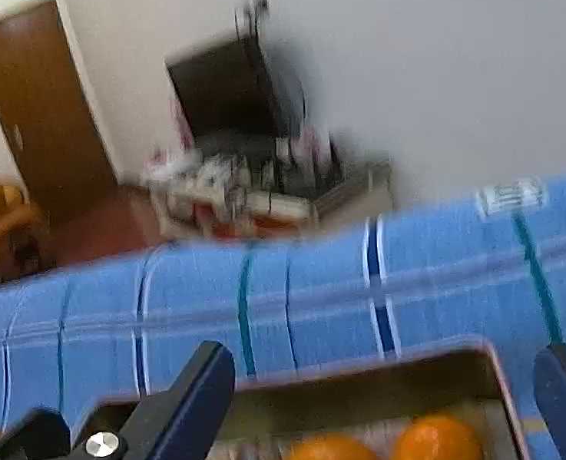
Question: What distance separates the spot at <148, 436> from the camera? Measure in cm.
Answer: 8.2 cm

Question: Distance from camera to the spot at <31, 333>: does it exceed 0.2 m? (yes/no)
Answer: yes

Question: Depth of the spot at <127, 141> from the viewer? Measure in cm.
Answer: 386.7 cm

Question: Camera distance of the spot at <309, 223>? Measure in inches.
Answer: 55.7 in

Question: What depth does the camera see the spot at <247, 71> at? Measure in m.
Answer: 1.693 m

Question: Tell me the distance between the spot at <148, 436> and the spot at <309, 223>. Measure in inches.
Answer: 52.7 in

